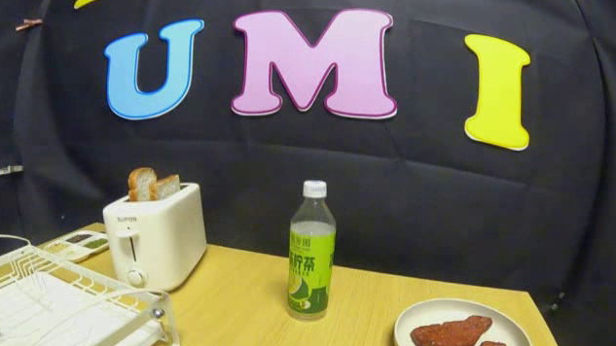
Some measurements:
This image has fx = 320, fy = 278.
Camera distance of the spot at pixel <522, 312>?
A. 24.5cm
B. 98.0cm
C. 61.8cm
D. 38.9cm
D.
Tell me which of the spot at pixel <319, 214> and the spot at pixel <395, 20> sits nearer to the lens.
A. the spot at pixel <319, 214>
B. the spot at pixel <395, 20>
A.
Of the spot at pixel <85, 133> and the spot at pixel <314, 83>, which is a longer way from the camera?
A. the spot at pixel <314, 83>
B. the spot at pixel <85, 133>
B.
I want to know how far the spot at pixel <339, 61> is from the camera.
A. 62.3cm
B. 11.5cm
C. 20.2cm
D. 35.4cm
A.
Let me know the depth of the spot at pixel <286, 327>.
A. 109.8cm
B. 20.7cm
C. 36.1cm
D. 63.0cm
C.
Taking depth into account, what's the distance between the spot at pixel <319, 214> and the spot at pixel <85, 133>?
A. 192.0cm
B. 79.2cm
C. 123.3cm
B.
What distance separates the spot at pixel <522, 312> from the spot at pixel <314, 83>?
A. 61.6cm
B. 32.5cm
A.
